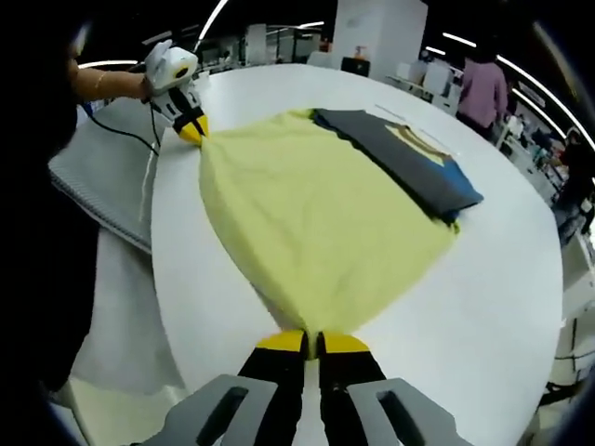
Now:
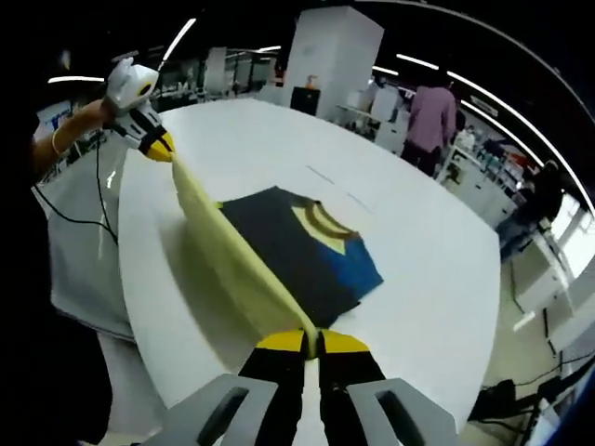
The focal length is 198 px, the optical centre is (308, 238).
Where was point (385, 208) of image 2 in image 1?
[458, 150]
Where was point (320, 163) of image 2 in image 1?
[386, 105]
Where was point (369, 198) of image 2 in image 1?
[441, 138]
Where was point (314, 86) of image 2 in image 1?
[364, 57]
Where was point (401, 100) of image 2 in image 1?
[452, 76]
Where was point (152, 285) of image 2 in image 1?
[193, 180]
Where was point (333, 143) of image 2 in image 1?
[394, 96]
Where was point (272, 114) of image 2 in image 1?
[326, 73]
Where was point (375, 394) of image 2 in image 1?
on the gripper
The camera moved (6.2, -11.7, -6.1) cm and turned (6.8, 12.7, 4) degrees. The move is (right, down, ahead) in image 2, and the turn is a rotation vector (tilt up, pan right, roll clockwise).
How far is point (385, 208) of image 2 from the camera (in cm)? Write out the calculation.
Same point in image 1: (458, 150)
Lens distortion: too large to triangulate
Estimated depth ~ 52.2 cm
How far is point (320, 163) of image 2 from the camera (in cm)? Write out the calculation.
Same point in image 1: (386, 105)
Lens distortion: too large to triangulate
Estimated depth ~ 64.0 cm
